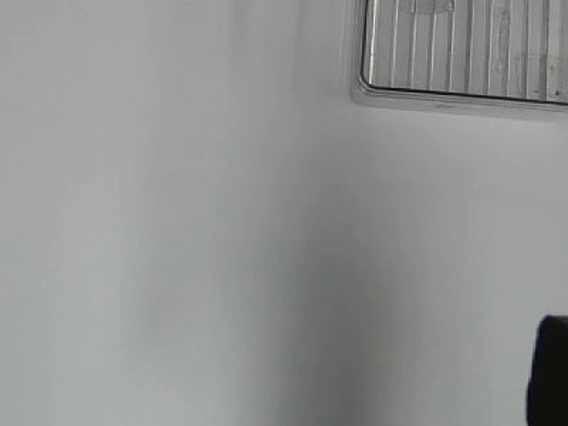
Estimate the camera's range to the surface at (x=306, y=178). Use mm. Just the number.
391
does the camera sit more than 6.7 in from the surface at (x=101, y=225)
Yes.
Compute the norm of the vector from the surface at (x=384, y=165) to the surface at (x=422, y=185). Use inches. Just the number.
1.0
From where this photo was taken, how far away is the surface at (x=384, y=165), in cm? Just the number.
39.7
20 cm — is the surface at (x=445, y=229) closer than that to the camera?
No.
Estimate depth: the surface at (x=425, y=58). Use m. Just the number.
0.404
